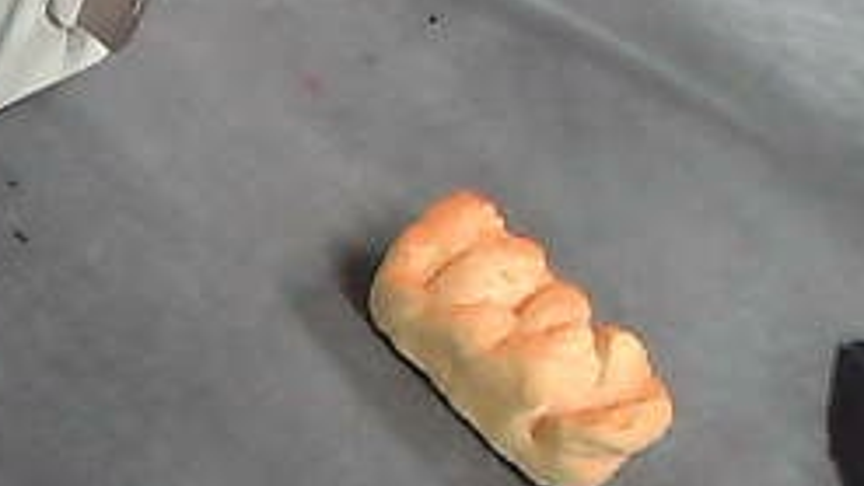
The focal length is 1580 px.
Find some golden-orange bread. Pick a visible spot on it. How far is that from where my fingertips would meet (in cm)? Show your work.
Where the fingertips would meet: pixel (266, 397), depth ≈ 12.3 cm
Golden-orange bread: pixel (519, 340), depth ≈ 51.6 cm
Ahead = object depth - fingertip depth = 51.6 - 12.3 = 39.3 cm
Right of the fingertips ≈ 8.5 cm
Down from the fingertips ≈ 7.6 cm
Straight-line distance = √(ahead² + right² + down²) = √(39.3² + 8.5² + 7.6²) = 40.9 cm
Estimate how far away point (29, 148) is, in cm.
55.0
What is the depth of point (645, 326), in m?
0.610
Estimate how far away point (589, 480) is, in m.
0.519
